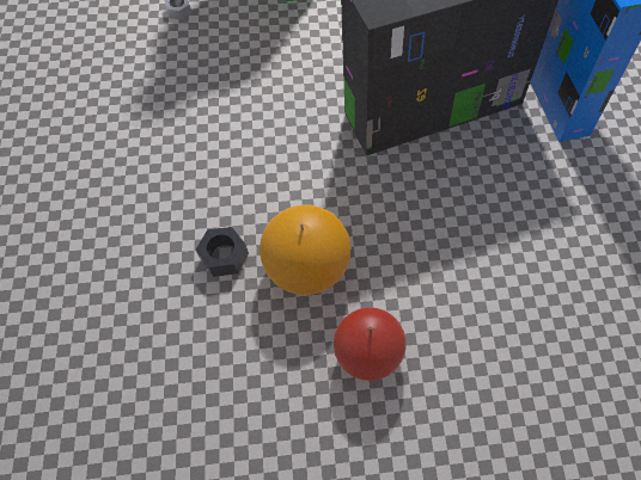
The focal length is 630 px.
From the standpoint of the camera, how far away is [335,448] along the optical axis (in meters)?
0.504

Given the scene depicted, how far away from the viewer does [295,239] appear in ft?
1.689

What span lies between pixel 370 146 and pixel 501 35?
0.163 metres

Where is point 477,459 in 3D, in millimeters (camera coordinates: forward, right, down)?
(492, 127, 177)

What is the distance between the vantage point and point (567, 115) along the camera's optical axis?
602 millimetres

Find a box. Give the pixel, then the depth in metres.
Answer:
(591, 41), 0.530 metres

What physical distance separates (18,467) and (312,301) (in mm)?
263

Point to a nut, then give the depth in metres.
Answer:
(214, 242), 0.588 metres

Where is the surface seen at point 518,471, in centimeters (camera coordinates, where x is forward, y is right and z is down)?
(48.6, 15.8, 18.6)

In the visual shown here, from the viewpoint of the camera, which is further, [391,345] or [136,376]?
[136,376]

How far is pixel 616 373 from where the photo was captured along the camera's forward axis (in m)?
0.517

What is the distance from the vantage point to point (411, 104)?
1.933 ft

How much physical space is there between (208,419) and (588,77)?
0.446 meters

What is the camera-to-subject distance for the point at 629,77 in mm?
670

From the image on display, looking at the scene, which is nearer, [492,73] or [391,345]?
[391,345]

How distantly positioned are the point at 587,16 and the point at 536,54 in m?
0.069

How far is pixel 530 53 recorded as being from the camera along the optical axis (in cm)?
58.6

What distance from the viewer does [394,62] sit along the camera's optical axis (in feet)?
1.741
